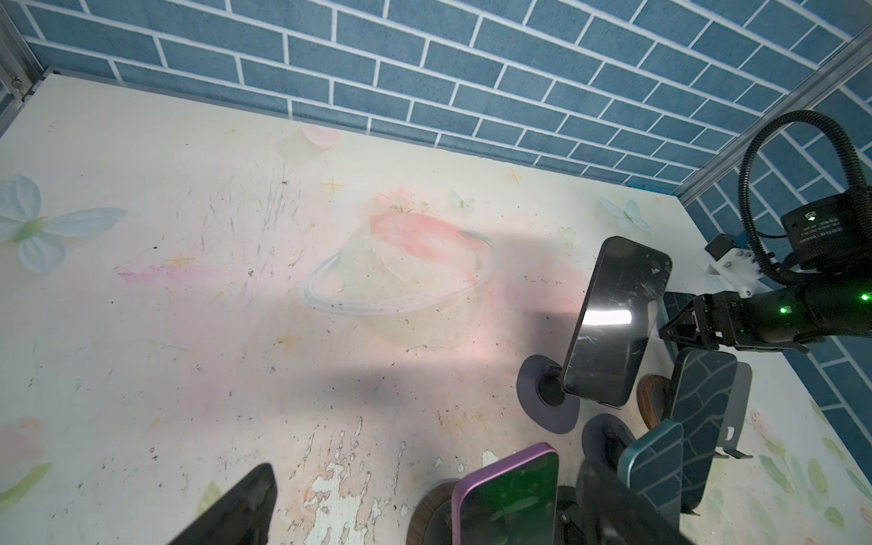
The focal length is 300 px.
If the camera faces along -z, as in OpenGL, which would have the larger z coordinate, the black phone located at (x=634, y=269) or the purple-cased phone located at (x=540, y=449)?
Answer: the purple-cased phone
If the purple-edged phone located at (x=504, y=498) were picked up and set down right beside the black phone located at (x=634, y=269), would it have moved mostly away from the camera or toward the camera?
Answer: away from the camera
